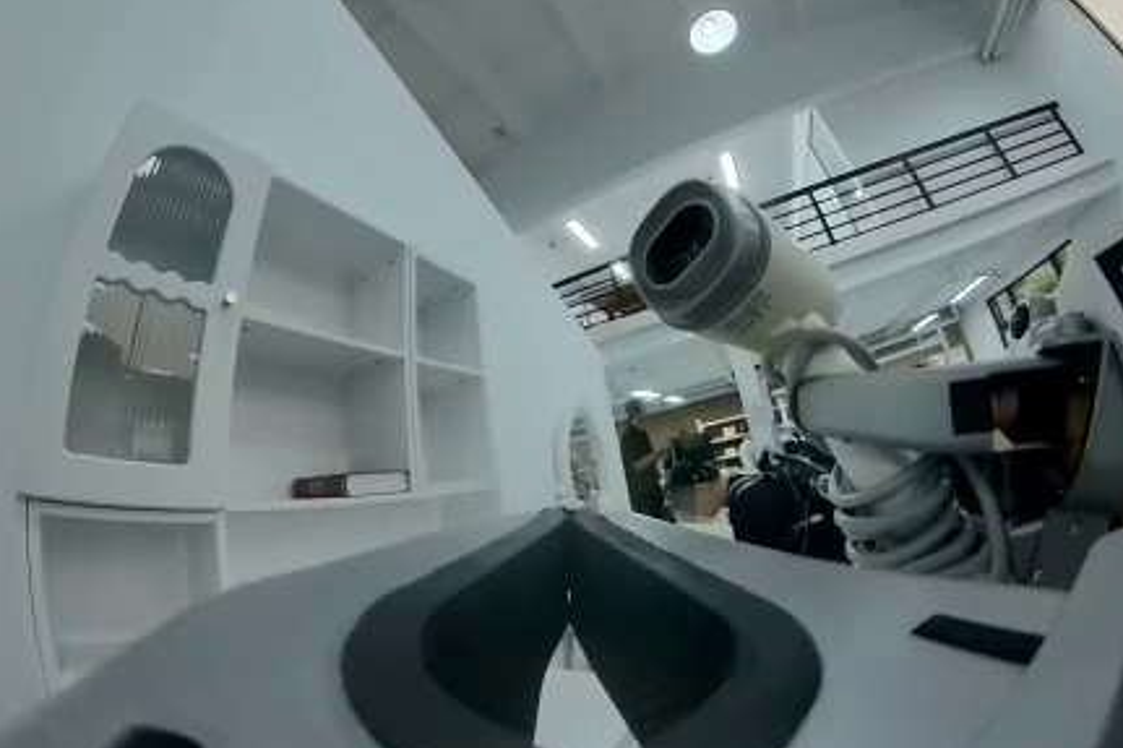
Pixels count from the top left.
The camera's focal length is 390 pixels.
Query: would the dryer @ (720,259) be more than 6 cm across
[A] No [B] Yes
Result: [B]
Query: How much distance separates the camera from the dryer @ (720,259)?
[A] 11.0 cm [B] 16.0 cm
Result: [B]
